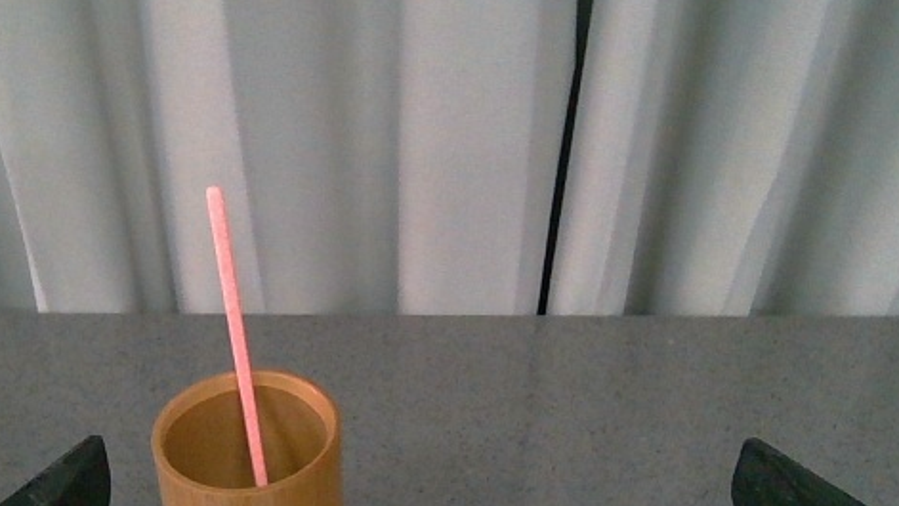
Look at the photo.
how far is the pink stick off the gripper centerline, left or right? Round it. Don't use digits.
Left: seven centimetres
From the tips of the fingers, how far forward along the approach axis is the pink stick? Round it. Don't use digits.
Twenty-four centimetres
